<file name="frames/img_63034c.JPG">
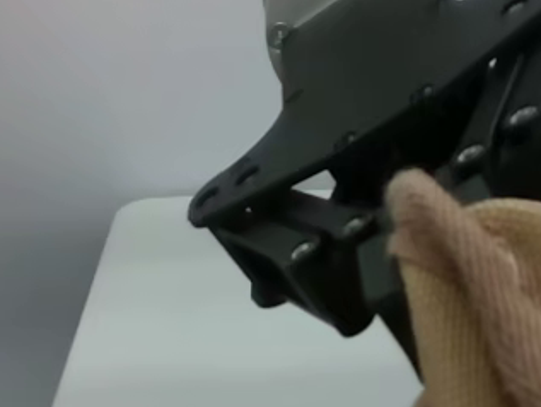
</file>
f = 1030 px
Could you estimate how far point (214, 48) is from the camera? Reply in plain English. I'd estimate 796 millimeters.
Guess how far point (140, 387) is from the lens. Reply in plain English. Estimated at 618 millimeters.
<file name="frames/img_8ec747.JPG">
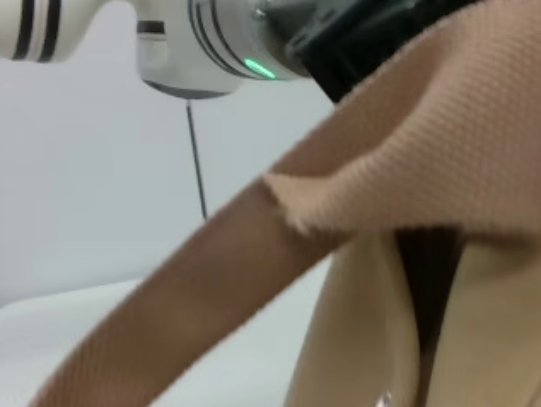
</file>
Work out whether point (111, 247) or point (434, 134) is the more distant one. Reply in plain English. Point (111, 247), by depth.
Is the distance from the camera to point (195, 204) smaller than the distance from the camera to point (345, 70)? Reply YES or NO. NO.
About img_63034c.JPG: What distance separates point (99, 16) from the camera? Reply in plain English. Point (99, 16) sits about 784 millimeters away.
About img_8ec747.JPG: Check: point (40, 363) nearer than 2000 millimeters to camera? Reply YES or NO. YES.
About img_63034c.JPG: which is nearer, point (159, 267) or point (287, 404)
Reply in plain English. It's point (287, 404).
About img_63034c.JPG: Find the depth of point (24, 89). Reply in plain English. I'd say 810 millimeters.
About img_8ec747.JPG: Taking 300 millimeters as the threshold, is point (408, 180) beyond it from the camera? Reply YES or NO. NO.
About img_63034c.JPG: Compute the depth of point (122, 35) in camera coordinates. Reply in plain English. 791 millimeters.
